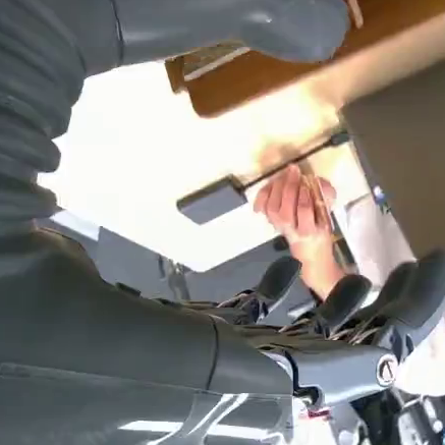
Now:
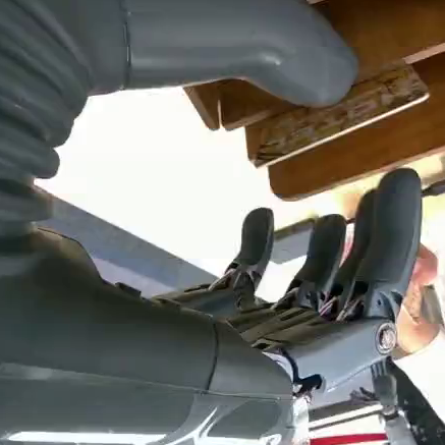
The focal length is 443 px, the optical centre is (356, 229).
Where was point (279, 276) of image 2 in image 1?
[202, 239]
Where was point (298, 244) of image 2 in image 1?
[219, 204]
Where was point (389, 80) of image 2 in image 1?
hidden
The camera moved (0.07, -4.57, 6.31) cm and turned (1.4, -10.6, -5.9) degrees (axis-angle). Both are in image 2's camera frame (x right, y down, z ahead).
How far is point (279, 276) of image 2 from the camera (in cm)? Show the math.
In image 1: (202, 239)
Lens distortion: small
With the camera's turn undone = (202, 239) rotated by (-1.4, 10.6, 5.9) degrees = (288, 238)
Disparity in y = 238 - 276 = -38 px
Pixels from centre = 238 - 229 = 9 px
Depth = (focal length · move down - pixels from centre · move ahead) / disparity = (443 · (-4.57) - 9 · 6.31) / (-38) = (-2024.51 - 56.79) / (-38) = -2081.3 / (-38) = 54.8 cm
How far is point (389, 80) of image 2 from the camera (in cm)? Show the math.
In image 1: hidden, so can't triangulate
Depth ≈ 14.0 cm
